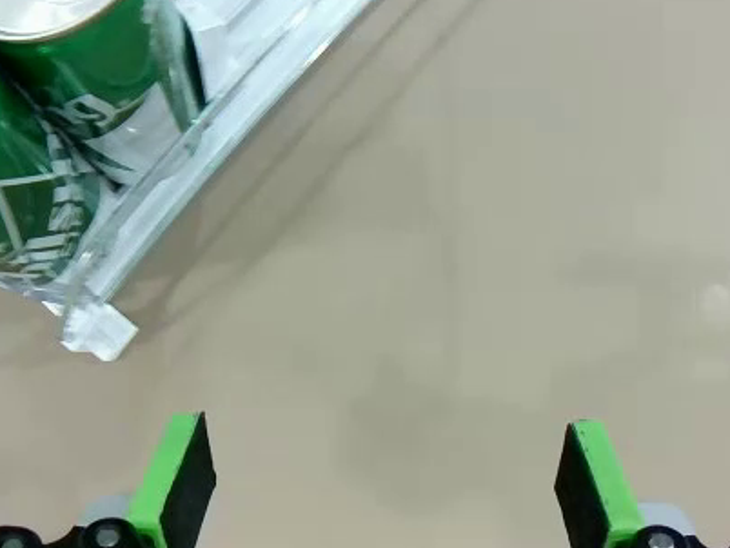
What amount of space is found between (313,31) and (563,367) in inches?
7.25

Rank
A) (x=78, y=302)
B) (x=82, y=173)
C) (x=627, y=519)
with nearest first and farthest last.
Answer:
(x=627, y=519) → (x=82, y=173) → (x=78, y=302)

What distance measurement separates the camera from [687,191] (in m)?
0.294

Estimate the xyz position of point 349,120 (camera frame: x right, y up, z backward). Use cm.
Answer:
(-0.7, 6.6, -27.5)

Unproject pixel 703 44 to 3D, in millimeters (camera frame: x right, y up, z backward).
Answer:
(185, 124, -307)

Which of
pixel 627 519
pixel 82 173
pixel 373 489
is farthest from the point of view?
pixel 373 489

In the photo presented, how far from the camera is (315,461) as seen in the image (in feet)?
0.846

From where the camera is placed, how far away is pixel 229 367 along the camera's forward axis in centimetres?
25.8

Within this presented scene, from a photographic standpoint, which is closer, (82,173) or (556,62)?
(82,173)

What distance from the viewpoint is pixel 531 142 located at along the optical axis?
11.22 inches

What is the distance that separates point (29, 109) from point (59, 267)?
0.070m

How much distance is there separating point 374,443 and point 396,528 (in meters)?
0.038

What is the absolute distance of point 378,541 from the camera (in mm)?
257

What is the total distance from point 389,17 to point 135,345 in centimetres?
18.2

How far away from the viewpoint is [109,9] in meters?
0.129

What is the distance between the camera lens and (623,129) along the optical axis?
11.53 inches

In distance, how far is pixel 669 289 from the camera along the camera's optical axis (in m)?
0.287

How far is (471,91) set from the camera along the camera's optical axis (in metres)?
0.284

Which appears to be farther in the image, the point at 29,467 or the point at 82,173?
the point at 29,467

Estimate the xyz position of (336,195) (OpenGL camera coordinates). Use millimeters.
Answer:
(-12, 33, -271)

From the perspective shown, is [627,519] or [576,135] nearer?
[627,519]

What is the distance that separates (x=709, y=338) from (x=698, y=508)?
8.5 cm

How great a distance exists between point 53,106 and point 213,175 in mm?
109
